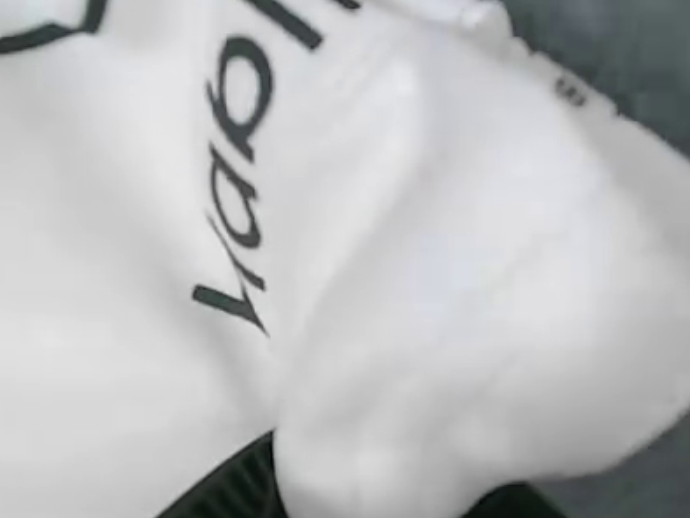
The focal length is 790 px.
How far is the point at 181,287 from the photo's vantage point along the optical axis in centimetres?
13.8

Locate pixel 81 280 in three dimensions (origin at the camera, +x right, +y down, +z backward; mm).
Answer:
(-45, 4, -140)

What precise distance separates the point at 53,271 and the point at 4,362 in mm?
20

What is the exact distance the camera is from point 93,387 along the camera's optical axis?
0.481ft

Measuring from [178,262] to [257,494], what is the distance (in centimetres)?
4.5

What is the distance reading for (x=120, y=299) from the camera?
141 mm

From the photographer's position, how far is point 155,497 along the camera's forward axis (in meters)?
0.152

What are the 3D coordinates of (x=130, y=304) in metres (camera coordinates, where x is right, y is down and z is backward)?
(-0.037, 0.008, -0.141)

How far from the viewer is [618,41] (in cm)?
13.8

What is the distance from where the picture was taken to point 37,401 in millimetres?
148

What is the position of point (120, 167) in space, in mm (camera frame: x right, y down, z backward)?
(-36, -14, -131)

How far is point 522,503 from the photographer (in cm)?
10.3

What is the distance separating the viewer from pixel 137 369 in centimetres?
14.5

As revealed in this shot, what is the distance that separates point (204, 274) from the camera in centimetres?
13.6
